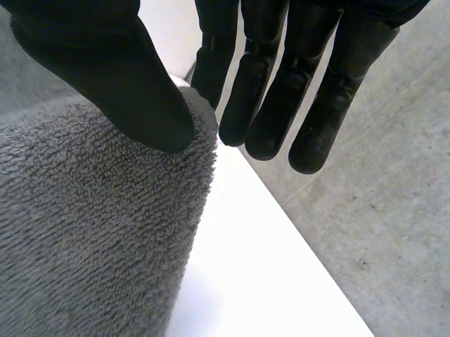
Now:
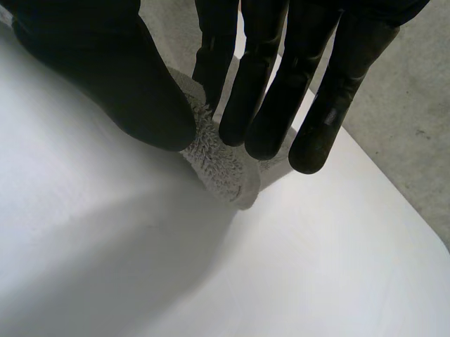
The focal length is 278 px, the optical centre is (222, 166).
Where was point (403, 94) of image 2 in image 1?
[438, 308]
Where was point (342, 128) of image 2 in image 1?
[367, 328]
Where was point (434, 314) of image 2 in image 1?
out of view
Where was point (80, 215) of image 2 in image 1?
out of view
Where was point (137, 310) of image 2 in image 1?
out of view
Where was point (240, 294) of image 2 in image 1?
out of view
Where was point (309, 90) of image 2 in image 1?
[328, 274]
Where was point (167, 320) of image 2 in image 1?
out of view
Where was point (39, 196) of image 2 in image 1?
out of view
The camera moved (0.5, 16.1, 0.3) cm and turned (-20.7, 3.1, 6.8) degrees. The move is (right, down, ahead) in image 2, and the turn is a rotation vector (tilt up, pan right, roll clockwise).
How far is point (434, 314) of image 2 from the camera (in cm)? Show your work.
Same point in image 1: out of view, so can't triangulate
Depth ~ 39.9 cm
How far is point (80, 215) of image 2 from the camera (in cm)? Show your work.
Same point in image 1: out of view, so can't triangulate
Depth ~ 19.5 cm
